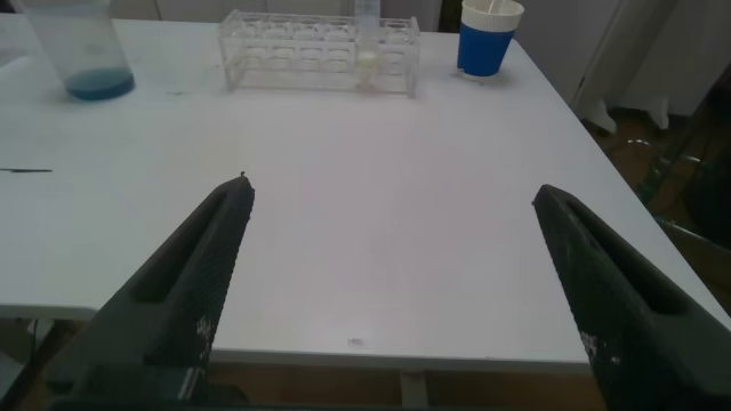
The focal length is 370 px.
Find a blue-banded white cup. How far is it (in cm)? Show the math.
Location: (491, 16)
Endpoints: (461, 37), (510, 41)
Apparent size = √((510 - 461)² + (41 - 37)²) = 49 px
Real size ≈ 6.2 cm
Depth = focal length · real size / apparent size = 370 · 6.2 / 49 = 46.8 cm
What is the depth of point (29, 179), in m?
0.337
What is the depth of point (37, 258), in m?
0.275
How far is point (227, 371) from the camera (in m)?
0.246
